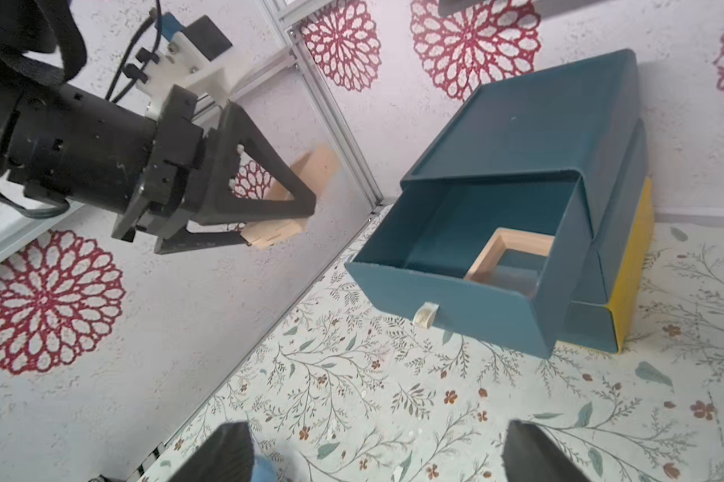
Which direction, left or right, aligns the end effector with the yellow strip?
Right

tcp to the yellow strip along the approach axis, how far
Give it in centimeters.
27.4 centimetres

